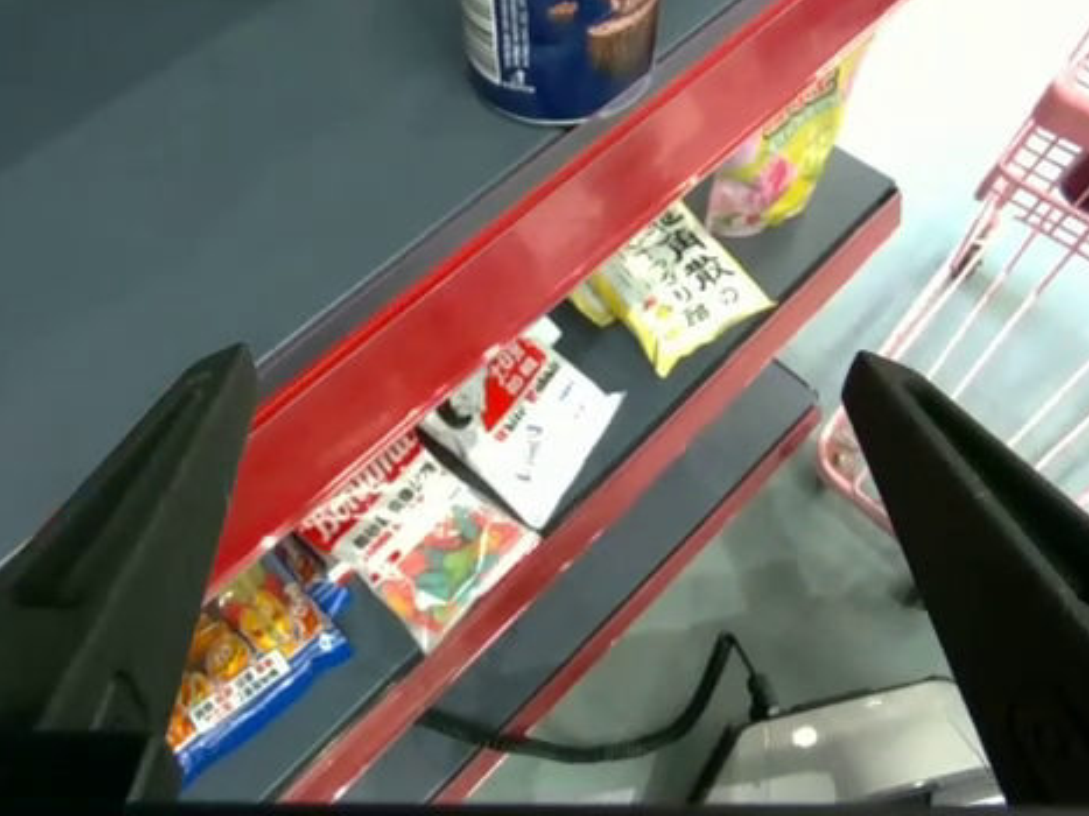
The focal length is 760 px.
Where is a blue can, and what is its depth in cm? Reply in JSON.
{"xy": [558, 31], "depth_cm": 22.4}
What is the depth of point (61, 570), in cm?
8.7
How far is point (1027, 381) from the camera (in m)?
1.202
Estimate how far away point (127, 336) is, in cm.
23.3
